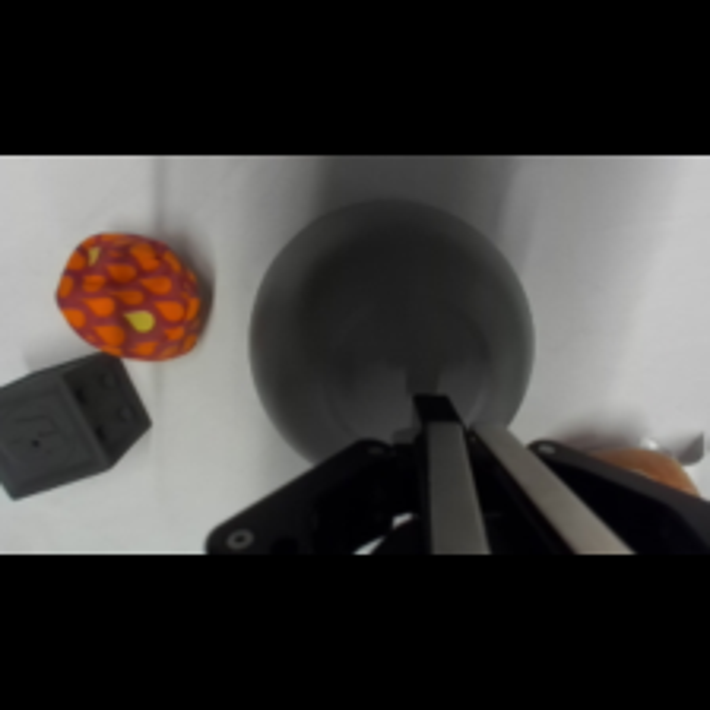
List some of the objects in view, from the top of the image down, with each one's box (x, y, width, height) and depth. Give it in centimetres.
dark gray bowl: [250, 203, 282, 260], 18.2 cm
orange patterned ball: [57, 235, 146, 126], 18.5 cm
dark gray block: [0, 355, 152, 143], 19.6 cm

